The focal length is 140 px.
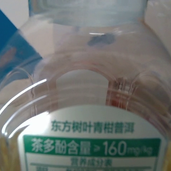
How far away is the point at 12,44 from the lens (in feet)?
1.041

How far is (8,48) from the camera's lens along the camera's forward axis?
12.88 inches

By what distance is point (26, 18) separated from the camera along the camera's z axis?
0.275 meters

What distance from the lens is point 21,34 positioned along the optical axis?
0.301 metres

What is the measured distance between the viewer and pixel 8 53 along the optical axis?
0.331 m

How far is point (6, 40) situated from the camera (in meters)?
0.315

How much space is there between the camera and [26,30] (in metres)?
0.293
